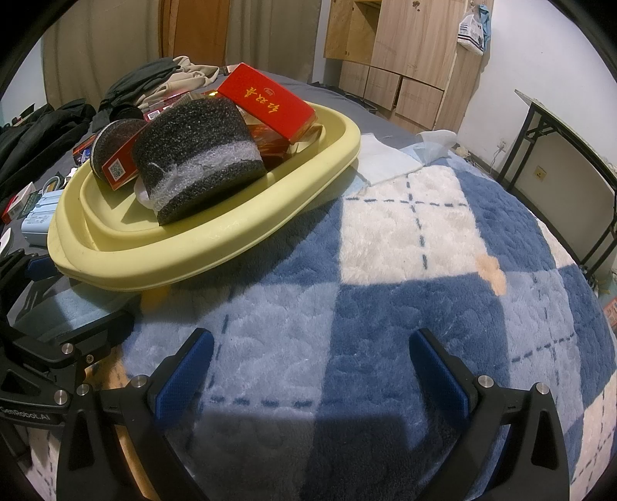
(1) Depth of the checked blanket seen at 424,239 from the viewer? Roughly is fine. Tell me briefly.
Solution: Depth: 15 cm.
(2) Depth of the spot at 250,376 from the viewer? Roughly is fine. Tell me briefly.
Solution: Depth: 10 cm.
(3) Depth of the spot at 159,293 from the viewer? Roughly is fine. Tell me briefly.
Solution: Depth: 12 cm.
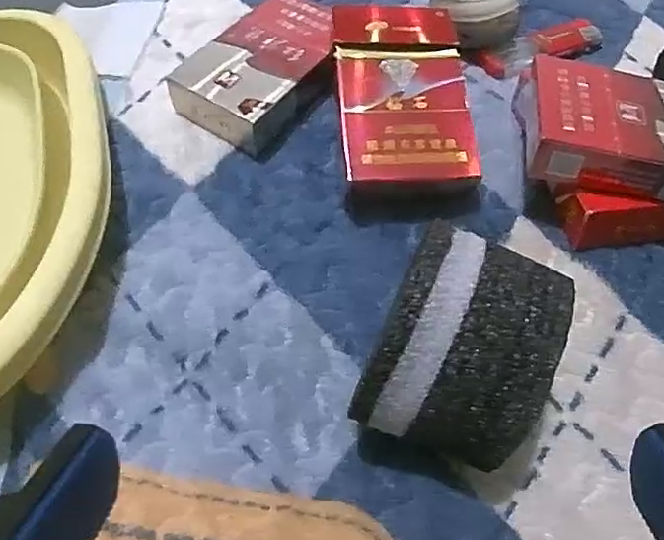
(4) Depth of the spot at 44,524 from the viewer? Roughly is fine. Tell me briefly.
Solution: Depth: 8 cm.
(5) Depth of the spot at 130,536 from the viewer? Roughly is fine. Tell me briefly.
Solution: Depth: 19 cm.
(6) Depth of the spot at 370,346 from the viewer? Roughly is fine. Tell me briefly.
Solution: Depth: 22 cm.
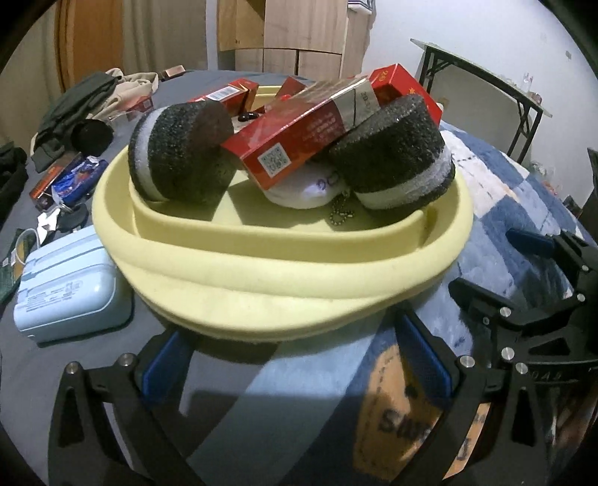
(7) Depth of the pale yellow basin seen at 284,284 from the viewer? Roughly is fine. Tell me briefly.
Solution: Depth: 7 cm.
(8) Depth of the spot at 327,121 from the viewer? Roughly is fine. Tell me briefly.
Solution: Depth: 10 cm.
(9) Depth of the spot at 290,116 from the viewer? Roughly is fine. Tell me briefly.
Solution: Depth: 10 cm.
